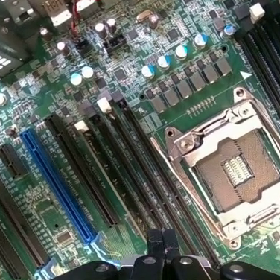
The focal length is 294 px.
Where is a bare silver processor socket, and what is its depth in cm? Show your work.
Position in the image: (236, 174)
Opposite edges: (206, 120), (273, 218)
Size in the image = √((273 − 206)² + (218 − 120)²) = 119 px
Real size ≈ 8.5 cm
Distance = focal length × real size / size in the image = 294 × 8.5 / 119 = 21.0 cm
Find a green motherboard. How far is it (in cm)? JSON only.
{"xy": [146, 84], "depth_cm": 20.7}
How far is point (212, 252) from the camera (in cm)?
21.0
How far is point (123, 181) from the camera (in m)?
0.210
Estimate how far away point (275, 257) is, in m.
0.214
